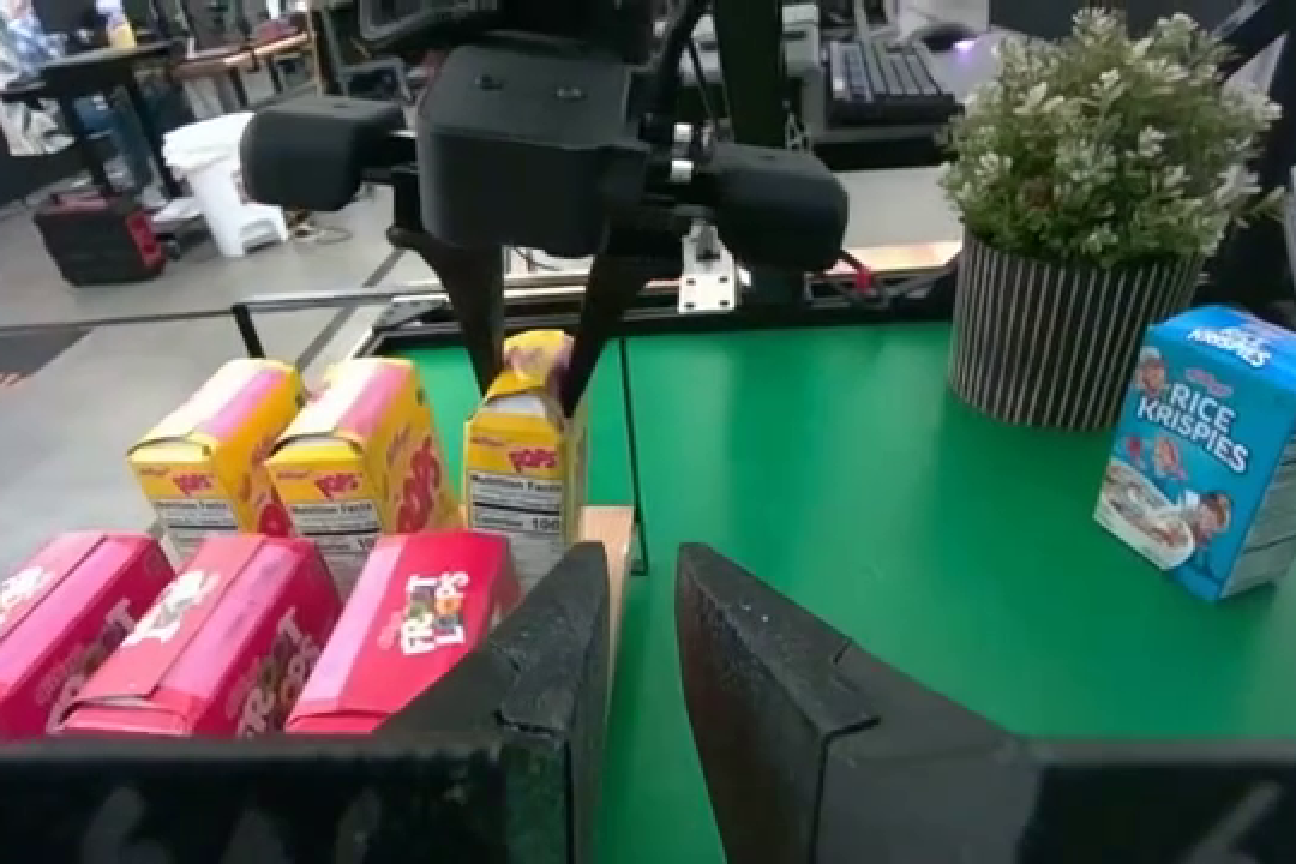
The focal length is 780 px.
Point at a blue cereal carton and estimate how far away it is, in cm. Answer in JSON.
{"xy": [1218, 476], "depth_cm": 35.3}
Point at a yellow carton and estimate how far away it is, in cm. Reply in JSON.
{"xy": [198, 457], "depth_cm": 29.9}
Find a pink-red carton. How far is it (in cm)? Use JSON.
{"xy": [433, 591], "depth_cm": 21.3}
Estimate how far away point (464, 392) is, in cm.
66.0
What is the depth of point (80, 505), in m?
2.258
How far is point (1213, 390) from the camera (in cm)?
34.6
